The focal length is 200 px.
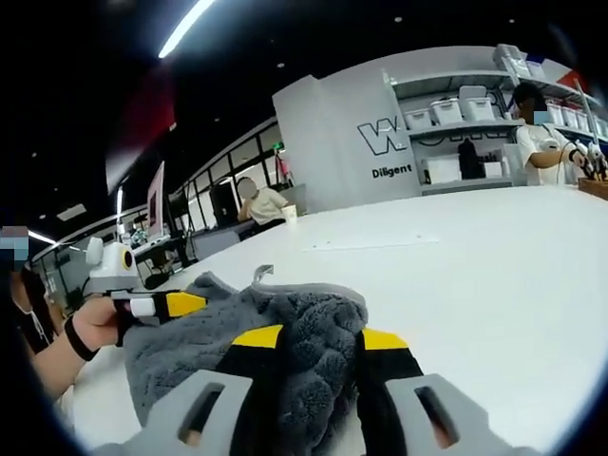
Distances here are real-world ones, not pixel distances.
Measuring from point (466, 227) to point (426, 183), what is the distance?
5.909ft

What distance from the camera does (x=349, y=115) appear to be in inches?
90.06

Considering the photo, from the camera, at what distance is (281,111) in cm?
253.6

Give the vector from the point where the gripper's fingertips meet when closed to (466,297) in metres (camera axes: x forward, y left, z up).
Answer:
(0.021, -0.137, -0.004)

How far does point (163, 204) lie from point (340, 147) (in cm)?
237.2

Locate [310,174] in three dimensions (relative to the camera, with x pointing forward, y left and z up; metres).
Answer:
(2.737, 0.068, 0.888)

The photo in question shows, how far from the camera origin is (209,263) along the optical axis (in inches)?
22.93

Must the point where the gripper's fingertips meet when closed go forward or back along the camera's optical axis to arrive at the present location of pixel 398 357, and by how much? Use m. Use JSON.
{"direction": "back", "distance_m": 0.057}

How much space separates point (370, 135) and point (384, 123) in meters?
0.250

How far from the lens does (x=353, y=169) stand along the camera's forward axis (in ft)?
8.303

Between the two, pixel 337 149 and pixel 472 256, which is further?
pixel 337 149

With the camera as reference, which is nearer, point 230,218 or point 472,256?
point 472,256

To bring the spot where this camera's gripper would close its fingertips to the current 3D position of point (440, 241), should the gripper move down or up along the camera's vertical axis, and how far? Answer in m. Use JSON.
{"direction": "up", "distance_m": 0.048}

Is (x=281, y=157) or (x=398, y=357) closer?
(x=398, y=357)

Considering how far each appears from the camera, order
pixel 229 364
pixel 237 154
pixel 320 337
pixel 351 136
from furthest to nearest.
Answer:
pixel 237 154 → pixel 351 136 → pixel 320 337 → pixel 229 364

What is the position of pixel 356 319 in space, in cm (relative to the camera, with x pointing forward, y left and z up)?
(10.7, -2.4, -4.7)

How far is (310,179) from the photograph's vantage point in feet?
9.067

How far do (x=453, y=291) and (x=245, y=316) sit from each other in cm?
20.8

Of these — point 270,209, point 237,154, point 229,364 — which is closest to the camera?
point 229,364

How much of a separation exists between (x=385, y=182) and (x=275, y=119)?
2.378 metres

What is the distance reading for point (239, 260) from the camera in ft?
1.727

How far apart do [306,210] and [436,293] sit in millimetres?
2377

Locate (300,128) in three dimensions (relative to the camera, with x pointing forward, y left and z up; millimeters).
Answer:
(2528, 202, 1528)

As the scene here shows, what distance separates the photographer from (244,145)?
3834mm

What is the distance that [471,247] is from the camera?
9.28 inches

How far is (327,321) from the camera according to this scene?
0.105m

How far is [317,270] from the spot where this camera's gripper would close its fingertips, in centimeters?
20.2
